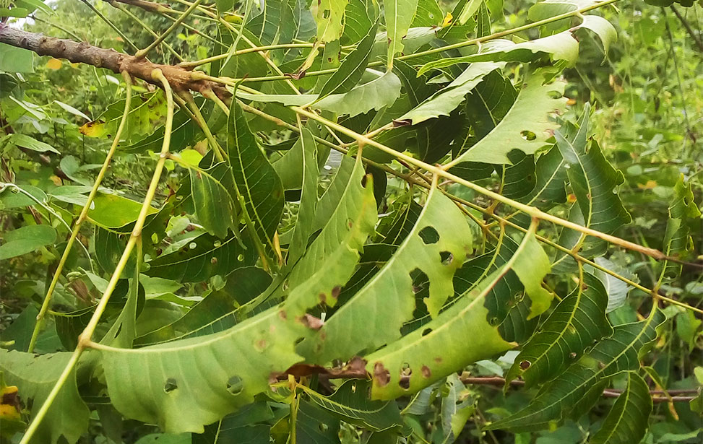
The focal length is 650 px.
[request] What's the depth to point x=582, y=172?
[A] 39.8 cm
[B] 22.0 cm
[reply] [B]
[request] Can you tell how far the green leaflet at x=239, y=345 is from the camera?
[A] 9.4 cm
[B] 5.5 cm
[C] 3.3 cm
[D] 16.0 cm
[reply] [D]
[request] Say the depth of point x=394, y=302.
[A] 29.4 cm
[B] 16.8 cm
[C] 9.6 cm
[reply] [B]
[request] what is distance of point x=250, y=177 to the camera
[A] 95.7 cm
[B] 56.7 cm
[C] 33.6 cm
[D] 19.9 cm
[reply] [D]
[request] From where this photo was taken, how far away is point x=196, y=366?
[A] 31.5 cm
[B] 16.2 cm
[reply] [B]
